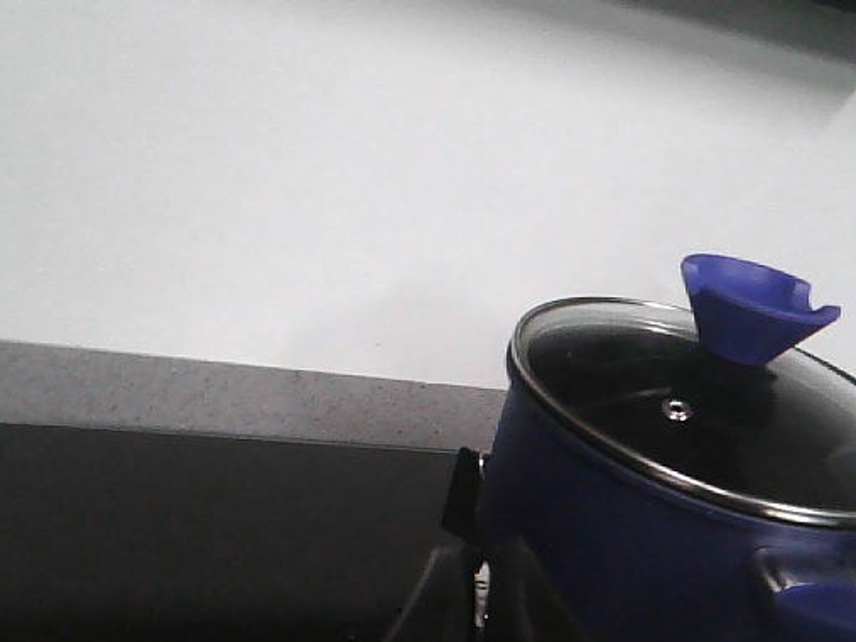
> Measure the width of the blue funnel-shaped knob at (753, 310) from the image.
4.5 centimeters
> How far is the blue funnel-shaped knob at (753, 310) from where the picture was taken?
The camera is 28.7 centimeters from the blue funnel-shaped knob at (753, 310).
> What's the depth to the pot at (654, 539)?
Maybe 27.3 centimeters.
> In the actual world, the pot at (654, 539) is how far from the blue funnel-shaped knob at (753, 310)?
Approximately 8.6 centimeters.
